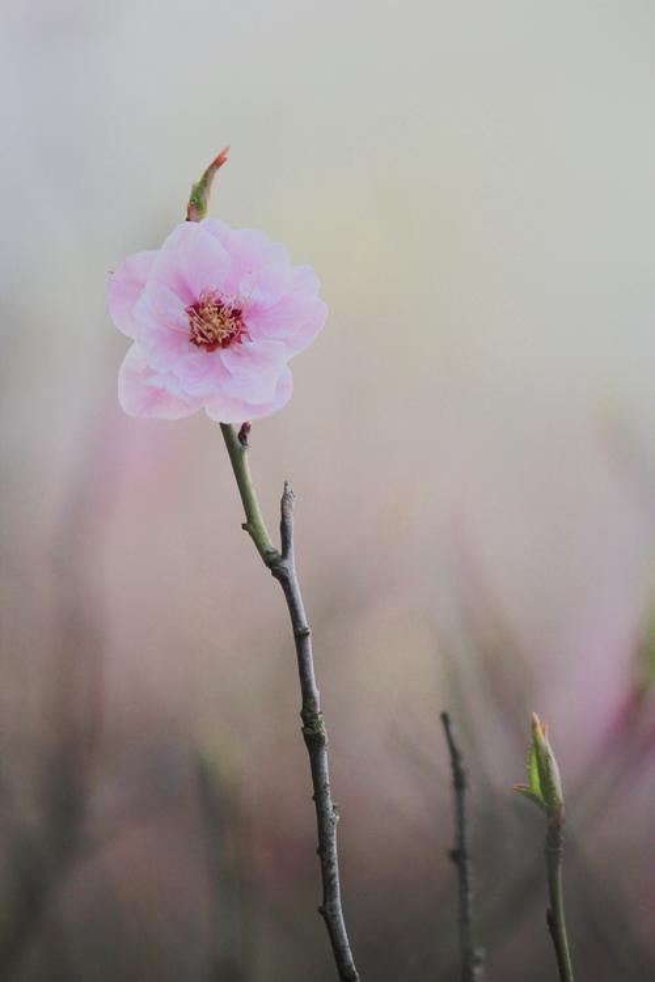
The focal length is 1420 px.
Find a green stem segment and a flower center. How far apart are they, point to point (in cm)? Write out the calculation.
Green stem segment: at (249, 494), depth ≈ 23.7 cm
Flower center: at (215, 322), depth ≈ 25.2 cm
Offset across the image ≈ 3.1 cm
Depth offset = 25.2 − 23.7 = 1.5 cm
Straight-line distance = √(offset across the image² + depth offset²) = √(3.1² + 1.5²) = 3.4 cm
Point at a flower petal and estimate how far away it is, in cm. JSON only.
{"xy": [246, 409], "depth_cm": 24.3}
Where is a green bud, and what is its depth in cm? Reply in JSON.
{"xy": [542, 774], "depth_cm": 23.8}
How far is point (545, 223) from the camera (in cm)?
33.2
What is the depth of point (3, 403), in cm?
32.3
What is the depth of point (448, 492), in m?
0.326
